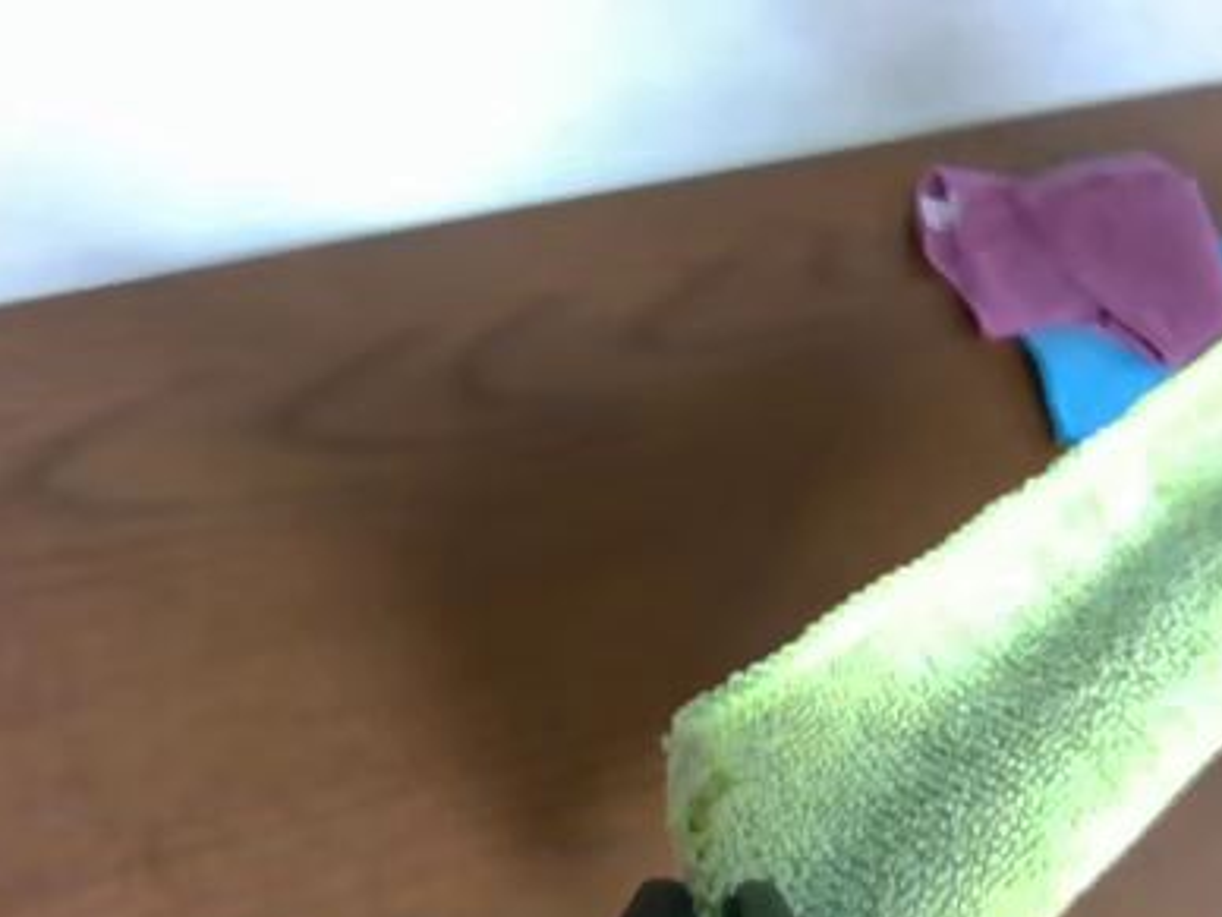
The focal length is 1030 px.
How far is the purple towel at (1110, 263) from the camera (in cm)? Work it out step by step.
Real size ~ 18.0 cm
Endpoints: (947, 275), (1221, 256)
Size in the image = sqrt((1221 - 947)**2 + (275 - 256)**2) = 275 px
Distance = focal length * real size / size in the image = 1030 * 18.0 / 275 = 67.4 cm
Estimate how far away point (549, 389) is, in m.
0.550
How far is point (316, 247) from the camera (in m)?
0.550
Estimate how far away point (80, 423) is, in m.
0.473
